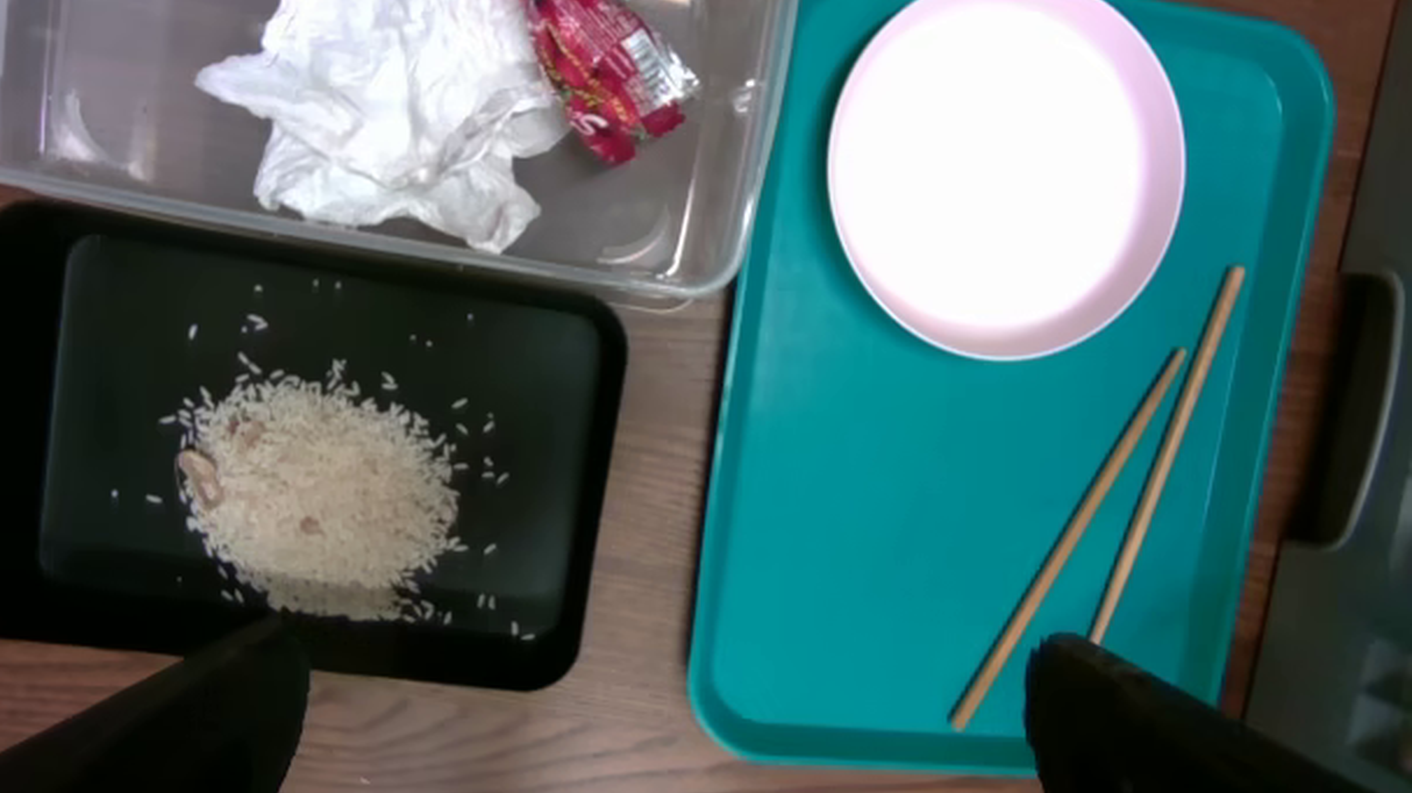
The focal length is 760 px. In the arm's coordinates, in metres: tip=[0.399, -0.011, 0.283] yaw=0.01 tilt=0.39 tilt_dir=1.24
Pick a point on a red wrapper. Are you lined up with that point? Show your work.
Red wrapper: at (624, 80)
Spot straight below the gripper: (591, 414)
Error right in the picture ≈ 0.015 m
Error up in the picture ≈ 0.155 m
Picture right, in the arm's axes = (cos(yaw), sin(yaw)) = (cos(0.01), sin(0.01)) = (1.000, 0.010)
Picture up, in the arm's axes = (-sin(yaw), cos(yaw)) = (-0.010, 1.000)
Move = error right * picture right + error up * picture up = 0.015 * (1.000, 0.010) + 0.155 * (-0.010, 1.000) = (0.013, 0.155) m
Target = tip + move = (0.399, -0.011) + (0.013, 0.155) = (0.412, 0.144) m
Distance to move = sqrt(0.013^2 + 0.155^2) = 0.156 m
Lined up (within 0.02 m)? 0.156 >= 0.02, so no
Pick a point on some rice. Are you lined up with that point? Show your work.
Rice: at (329, 536)
Spot straight below the gripper: (591, 414)
Error right in the picture ≈ -0.129 m
Error up in the picture ≈ -0.060 m
Picture right, in the arm's axes = (cos(yaw), sin(yaw)) = (cos(0.01), sin(0.01)) = (1.000, 0.010)
Picture up, in the arm's axes = (-sin(yaw), cos(yaw)) = (-0.010, 1.000)
Move = error right * picture right + error up * picture up = -0.129 * (1.000, 0.010) + (-0.060) * (-0.010, 1.000) = (-0.128, -0.061) m
Target = tip + move = (0.399, -0.011) + (-0.128, -0.061) = (0.271, -0.072) m
Distance to move = sqrt((-0.128)^2 + (-0.061)^2) = 0.142 m
Lined up (within 0.02 m)? 0.142 >= 0.02, so no
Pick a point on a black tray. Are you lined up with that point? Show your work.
Black tray: at (80, 566)
Spot straight below the gripper: (591, 414)
Error right in the picture ≈ -0.246 m
Error up in the picture ≈ -0.073 m
Picture right, in the arm's axes = (cos(yaw), sin(yaw)) = (cos(0.01), sin(0.01)) = (1.000, 0.010)
Picture up, in the arm's axes = (-sin(yaw), cos(yaw)) = (-0.010, 1.000)
Move = error right * picture right + error up * picture up = -0.246 * (1.000, 0.010) + (-0.073) * (-0.010, 1.000) = (-0.245, -0.075) m
Target = tip + move = (0.399, -0.011) + (-0.245, -0.075) = (0.154, -0.086) m
Distance to move = sqrt((-0.245)^2 + (-0.075)^2) = 0.256 m
Lined up (within 0.02 m)? 0.256 >= 0.02, so no
